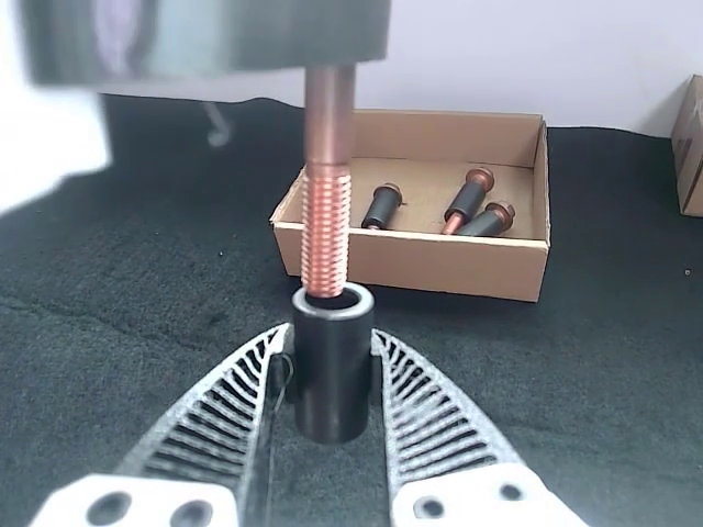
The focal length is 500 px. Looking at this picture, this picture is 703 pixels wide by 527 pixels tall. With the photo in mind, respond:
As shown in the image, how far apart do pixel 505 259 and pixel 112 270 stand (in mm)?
262

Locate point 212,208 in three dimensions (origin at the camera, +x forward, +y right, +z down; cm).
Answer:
(39.2, -10.6, -3.8)

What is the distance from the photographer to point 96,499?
0.240ft

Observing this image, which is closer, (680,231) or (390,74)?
(680,231)

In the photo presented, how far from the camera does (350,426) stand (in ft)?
0.407

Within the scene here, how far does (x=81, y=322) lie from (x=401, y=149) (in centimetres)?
26.3

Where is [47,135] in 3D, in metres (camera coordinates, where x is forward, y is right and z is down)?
(0.537, -0.321, -0.129)

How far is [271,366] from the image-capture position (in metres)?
0.114

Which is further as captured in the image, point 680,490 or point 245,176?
point 245,176

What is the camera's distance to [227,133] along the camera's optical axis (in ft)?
1.606

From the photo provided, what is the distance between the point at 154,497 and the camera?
0.243 feet

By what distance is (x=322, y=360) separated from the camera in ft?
0.380

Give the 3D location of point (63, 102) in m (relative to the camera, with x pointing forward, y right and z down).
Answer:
(0.603, -0.342, -0.185)

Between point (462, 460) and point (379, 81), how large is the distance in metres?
0.427

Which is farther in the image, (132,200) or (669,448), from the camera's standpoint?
(132,200)

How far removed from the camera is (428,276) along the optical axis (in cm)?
28.6

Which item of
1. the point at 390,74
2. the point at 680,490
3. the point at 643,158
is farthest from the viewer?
the point at 390,74

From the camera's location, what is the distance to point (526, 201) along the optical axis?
0.350m

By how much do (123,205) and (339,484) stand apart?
0.987ft

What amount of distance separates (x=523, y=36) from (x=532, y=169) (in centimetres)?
11.0

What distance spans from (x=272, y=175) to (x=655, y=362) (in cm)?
29.9

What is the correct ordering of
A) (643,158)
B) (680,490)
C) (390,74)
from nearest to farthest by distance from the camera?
(680,490) → (643,158) → (390,74)

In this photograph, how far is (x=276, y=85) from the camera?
0.509 metres
